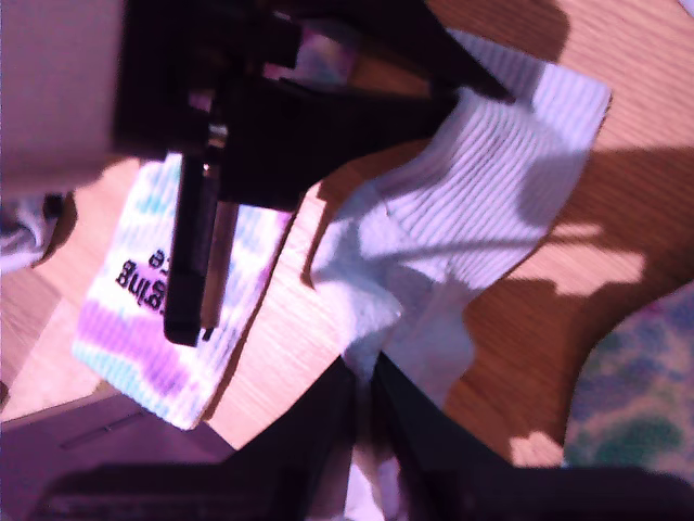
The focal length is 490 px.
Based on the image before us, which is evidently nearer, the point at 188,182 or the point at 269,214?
the point at 188,182

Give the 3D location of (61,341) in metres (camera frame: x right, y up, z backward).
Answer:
(-0.692, -0.184, -1.165)

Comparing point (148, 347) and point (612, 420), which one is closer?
point (612, 420)

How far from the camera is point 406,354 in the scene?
15.1 centimetres

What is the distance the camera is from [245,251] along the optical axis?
0.715 ft

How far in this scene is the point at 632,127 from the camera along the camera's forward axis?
0.613 feet

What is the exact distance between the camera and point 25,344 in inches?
47.31

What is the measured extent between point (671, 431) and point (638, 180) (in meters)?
0.092

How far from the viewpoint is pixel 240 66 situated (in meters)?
0.114

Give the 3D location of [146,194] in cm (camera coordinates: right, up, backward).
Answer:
(-9.6, 3.2, -22.8)

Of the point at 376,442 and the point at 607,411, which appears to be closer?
the point at 376,442

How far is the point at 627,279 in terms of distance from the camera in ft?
0.624

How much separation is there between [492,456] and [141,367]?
0.200 m

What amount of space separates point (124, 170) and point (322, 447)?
198mm

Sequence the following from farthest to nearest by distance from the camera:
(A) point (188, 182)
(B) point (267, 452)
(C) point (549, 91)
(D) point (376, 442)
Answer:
(C) point (549, 91) > (A) point (188, 182) > (D) point (376, 442) > (B) point (267, 452)

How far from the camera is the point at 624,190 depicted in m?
0.189

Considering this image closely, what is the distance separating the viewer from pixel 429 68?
0.446 feet

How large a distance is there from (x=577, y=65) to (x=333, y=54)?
3.79 inches

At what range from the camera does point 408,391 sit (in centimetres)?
10.5

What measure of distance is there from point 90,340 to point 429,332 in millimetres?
176

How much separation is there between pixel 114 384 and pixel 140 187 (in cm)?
9.6

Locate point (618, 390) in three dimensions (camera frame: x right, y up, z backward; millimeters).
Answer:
(97, -46, -180)

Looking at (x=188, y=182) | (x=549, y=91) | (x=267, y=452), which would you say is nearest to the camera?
(x=267, y=452)
